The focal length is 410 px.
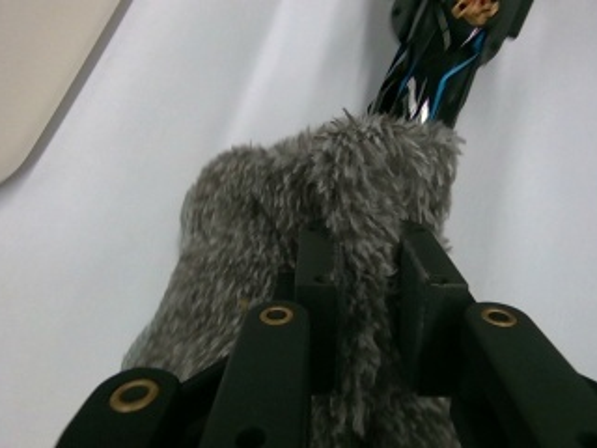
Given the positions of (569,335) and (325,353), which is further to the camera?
(569,335)

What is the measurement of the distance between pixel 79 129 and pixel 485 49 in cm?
20.3

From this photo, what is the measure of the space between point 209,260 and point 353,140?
7.0 cm

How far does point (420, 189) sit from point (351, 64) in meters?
0.123

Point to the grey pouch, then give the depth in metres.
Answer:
(333, 213), 0.111 metres

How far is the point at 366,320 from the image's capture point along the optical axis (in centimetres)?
9.6

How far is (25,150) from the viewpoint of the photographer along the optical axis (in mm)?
209

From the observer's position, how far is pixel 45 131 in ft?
0.736

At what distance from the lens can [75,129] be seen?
22.3 centimetres

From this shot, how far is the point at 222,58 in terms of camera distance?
9.07 inches

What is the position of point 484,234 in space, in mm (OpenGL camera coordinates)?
(87, -5, -184)

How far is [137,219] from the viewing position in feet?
0.666

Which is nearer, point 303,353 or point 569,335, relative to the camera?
point 303,353

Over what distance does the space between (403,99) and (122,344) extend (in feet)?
0.522

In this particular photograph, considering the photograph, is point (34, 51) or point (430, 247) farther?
point (34, 51)

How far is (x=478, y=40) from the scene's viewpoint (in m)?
0.149

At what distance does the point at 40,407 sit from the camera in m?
0.178

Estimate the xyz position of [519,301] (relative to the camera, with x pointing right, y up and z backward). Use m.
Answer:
(0.098, -0.034, -0.173)
